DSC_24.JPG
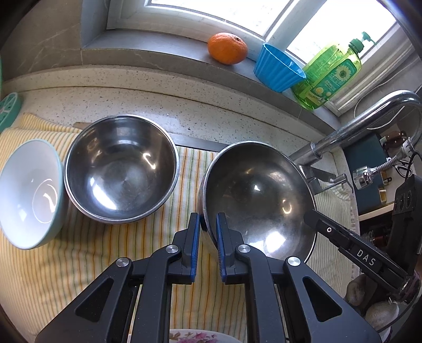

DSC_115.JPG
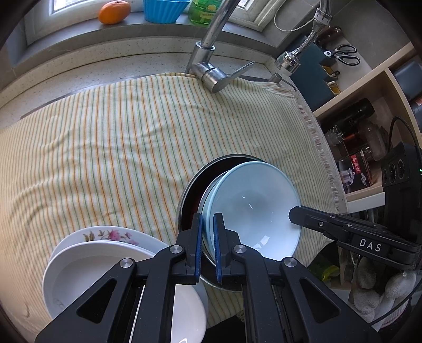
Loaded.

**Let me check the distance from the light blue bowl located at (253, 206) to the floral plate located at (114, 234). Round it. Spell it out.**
Fifteen centimetres.

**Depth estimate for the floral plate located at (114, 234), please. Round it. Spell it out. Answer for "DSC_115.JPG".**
Fourteen centimetres.

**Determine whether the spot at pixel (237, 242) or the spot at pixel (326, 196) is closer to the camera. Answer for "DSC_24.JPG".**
The spot at pixel (237, 242).

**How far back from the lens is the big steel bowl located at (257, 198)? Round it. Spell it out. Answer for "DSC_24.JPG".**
Eighteen centimetres.

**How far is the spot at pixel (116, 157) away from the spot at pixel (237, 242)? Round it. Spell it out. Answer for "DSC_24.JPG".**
Fifteen centimetres.

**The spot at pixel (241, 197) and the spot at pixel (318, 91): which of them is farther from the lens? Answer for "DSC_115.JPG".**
The spot at pixel (318, 91).

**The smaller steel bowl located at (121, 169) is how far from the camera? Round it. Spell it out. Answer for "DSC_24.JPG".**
Sixteen centimetres.

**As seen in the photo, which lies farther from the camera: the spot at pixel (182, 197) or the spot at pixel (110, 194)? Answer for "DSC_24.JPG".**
The spot at pixel (182, 197).

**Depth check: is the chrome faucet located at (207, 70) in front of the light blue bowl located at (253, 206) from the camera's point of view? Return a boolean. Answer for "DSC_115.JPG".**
False

